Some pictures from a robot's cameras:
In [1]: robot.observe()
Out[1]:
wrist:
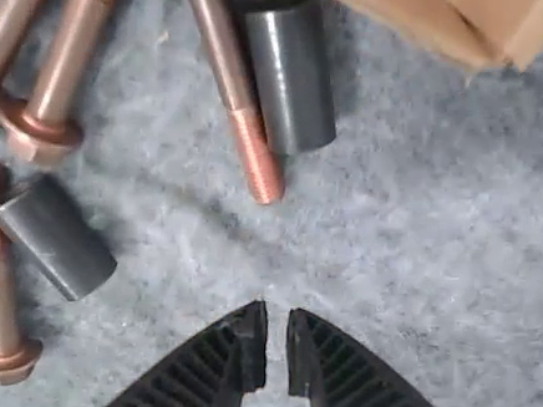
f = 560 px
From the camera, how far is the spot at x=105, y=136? The spot at x=105, y=136 sits about 165 millimeters away.
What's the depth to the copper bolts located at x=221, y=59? Looks like 144 millimeters.
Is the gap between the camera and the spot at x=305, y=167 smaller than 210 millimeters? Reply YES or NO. YES
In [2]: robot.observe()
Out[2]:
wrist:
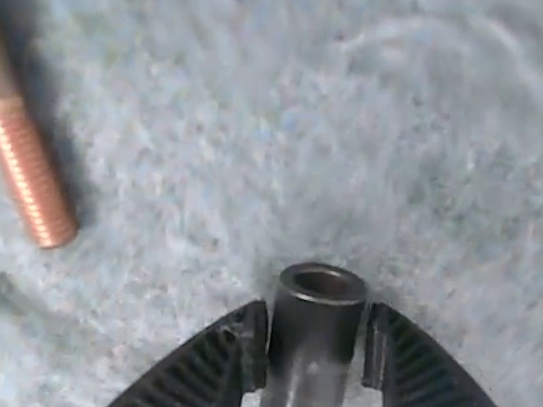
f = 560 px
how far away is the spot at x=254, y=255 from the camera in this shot Approximately 123 millimeters.
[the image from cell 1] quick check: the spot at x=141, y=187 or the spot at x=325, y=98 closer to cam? The closer one is the spot at x=325, y=98.
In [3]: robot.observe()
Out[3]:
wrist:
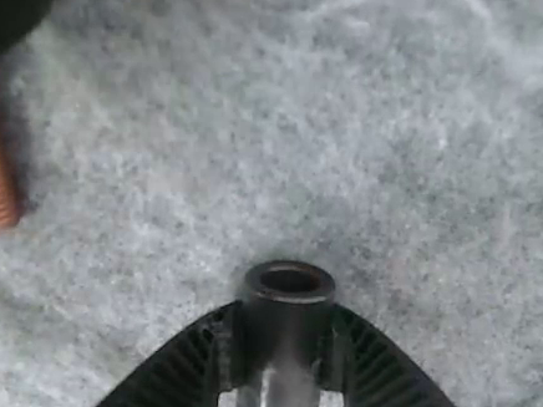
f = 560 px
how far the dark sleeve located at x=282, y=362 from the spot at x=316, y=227 My estimate is 29 millimeters.
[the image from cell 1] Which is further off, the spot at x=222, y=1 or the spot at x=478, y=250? The spot at x=478, y=250 is the more distant one.
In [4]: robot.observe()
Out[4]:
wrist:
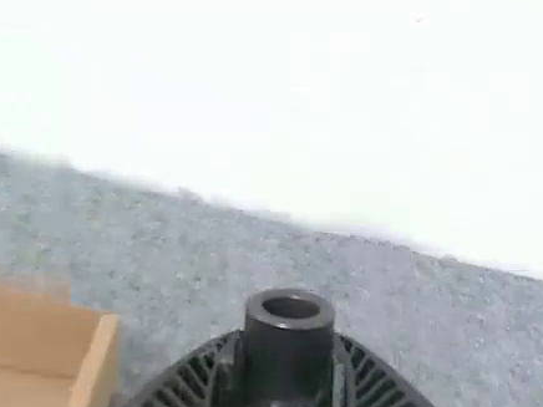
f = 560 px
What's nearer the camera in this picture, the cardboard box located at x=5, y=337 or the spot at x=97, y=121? The cardboard box located at x=5, y=337 is the nearer one.
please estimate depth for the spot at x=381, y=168 That's 317 millimeters.
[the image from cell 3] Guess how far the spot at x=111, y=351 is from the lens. It's roughly 128 millimeters from the lens.
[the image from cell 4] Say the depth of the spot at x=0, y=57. 290 millimeters or so.
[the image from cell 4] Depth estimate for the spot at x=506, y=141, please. About 303 millimeters from the camera.
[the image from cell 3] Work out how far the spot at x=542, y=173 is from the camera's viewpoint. Estimated at 112 millimeters.
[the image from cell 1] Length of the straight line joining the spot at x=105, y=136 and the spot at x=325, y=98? I'd say 65 millimeters.
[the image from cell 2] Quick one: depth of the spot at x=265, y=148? That's 116 millimeters.
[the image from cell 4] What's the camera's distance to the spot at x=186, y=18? It's about 272 millimeters away.
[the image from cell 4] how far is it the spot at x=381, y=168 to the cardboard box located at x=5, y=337 Roughly 202 millimeters in a straight line.
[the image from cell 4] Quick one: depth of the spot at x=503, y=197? Depth: 326 millimeters.
